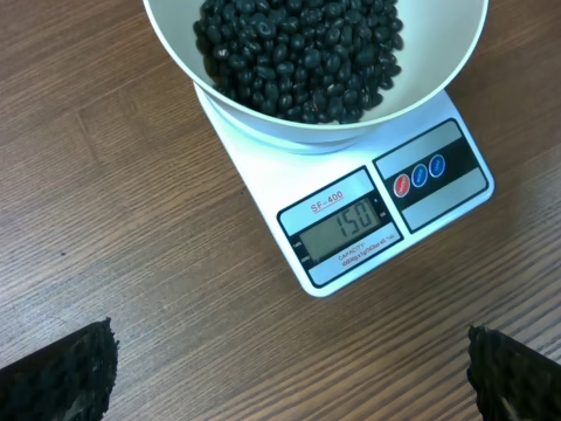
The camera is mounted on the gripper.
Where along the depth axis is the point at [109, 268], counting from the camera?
25.6 centimetres
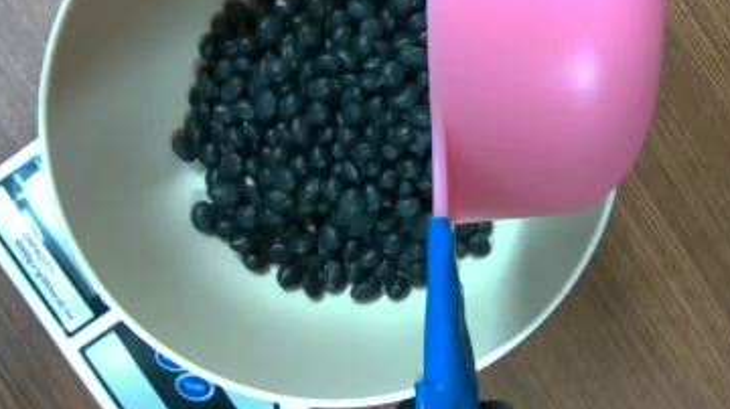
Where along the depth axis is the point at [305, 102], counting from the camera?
23.6 centimetres
